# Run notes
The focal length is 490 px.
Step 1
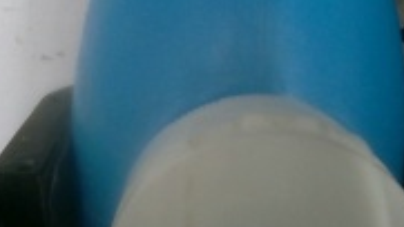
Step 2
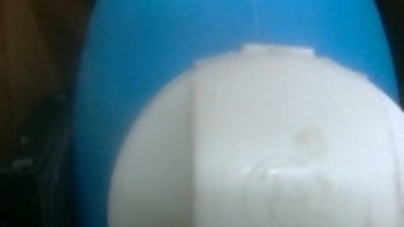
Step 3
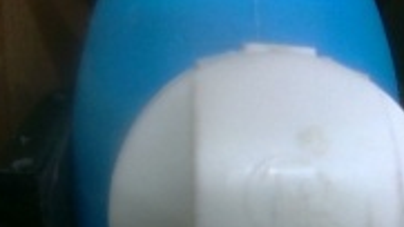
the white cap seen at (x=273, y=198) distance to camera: 52 millimetres
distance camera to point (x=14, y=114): 86 millimetres
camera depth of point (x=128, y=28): 69 millimetres
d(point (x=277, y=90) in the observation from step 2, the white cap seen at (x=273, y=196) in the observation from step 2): 13 millimetres
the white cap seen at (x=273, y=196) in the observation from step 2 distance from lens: 52 millimetres
